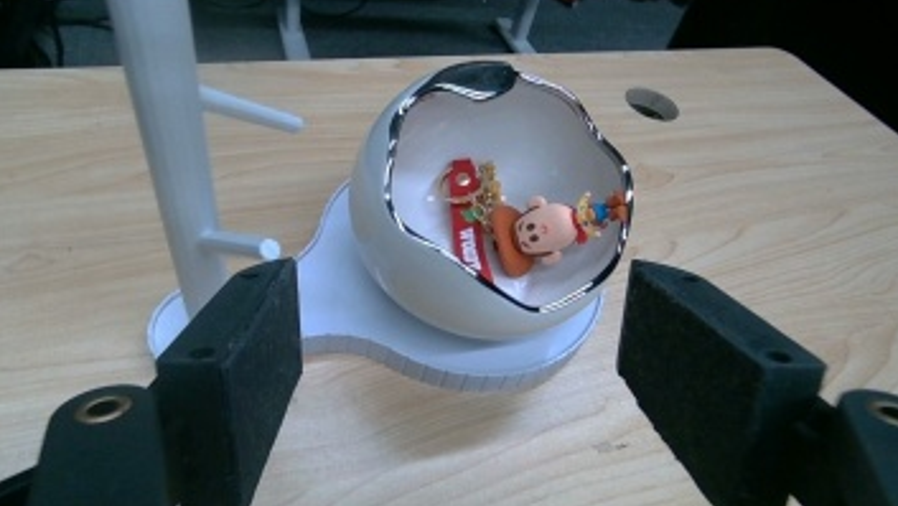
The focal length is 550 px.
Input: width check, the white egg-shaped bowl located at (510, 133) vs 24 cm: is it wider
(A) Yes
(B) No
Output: B
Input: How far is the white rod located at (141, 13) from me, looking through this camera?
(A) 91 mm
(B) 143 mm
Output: B
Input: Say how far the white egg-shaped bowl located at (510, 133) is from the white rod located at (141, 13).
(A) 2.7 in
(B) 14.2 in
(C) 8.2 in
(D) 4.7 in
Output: C
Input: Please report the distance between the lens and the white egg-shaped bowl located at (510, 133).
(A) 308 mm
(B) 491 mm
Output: A
